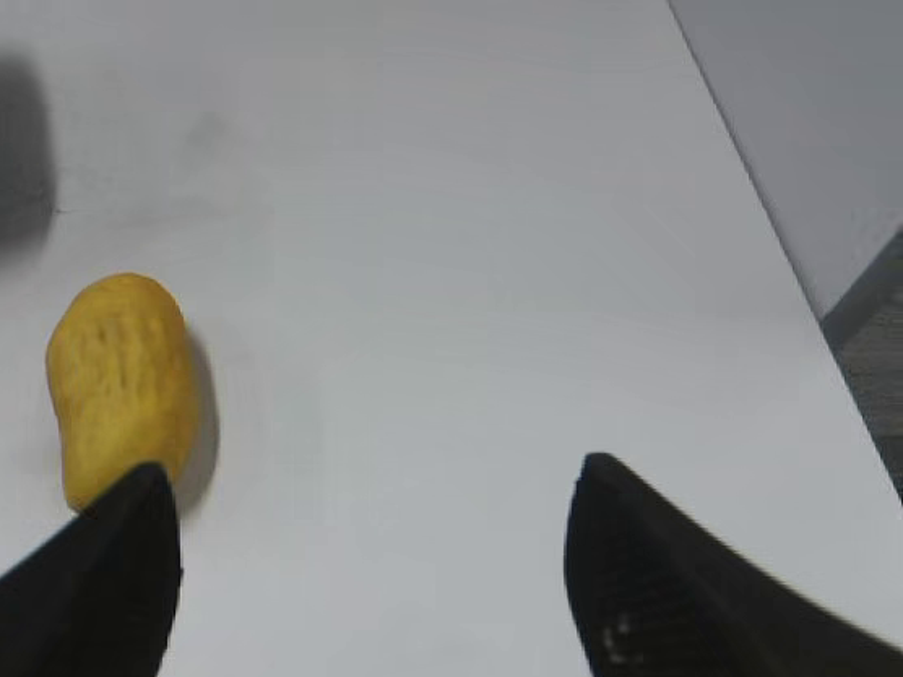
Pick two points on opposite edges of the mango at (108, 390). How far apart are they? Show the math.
Physical size ≈ 5.9 cm
Edge pixels: (52, 399), (196, 377)
Size in pixels = √((196 - 52)² + (399 - 377)²) = 146 px
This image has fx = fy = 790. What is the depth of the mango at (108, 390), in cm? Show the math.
Distance from the camera = focal length · physical size / size in pixels = 790 · 5.9 / 146 = 31.9 cm
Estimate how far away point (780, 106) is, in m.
0.467
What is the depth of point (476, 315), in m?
0.420
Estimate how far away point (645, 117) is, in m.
0.518
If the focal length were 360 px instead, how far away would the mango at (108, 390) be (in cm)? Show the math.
Distance from the camera = focal length · physical size / size in pixels = 360 · 5.9 / 146 = 14.5 cm
